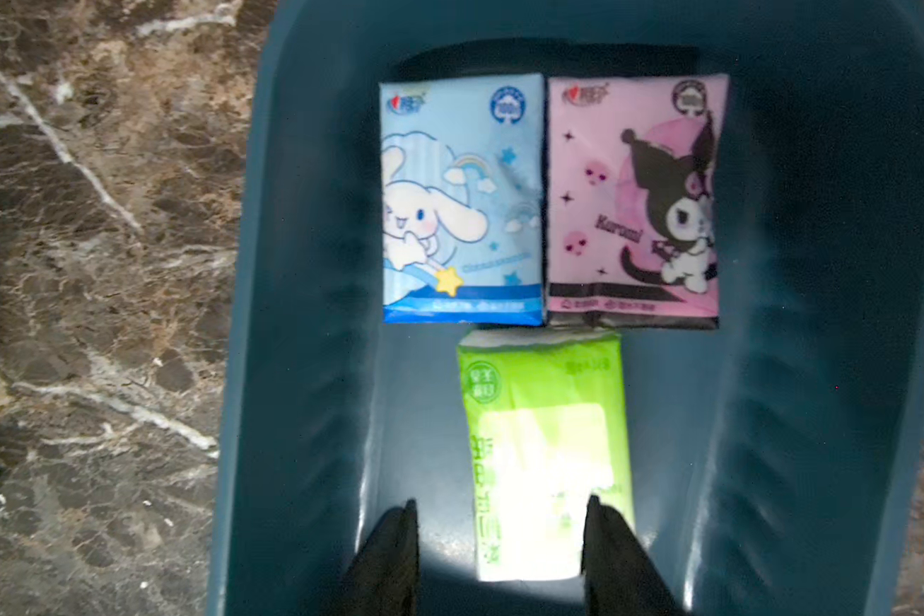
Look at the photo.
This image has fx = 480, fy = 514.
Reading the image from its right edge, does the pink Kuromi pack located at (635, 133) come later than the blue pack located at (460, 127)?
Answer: no
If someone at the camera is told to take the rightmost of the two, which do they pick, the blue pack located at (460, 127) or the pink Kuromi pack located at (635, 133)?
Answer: the pink Kuromi pack
